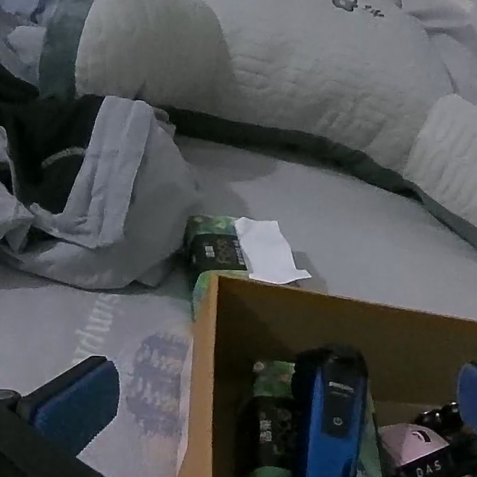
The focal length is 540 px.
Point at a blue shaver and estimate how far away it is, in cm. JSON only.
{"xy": [331, 379], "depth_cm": 32.5}
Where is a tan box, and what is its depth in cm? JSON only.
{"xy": [415, 354], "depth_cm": 40.7}
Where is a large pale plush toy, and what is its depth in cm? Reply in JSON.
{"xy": [268, 46], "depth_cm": 65.9}
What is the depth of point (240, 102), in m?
0.681
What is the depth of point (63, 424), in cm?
10.4
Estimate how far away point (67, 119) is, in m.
0.441
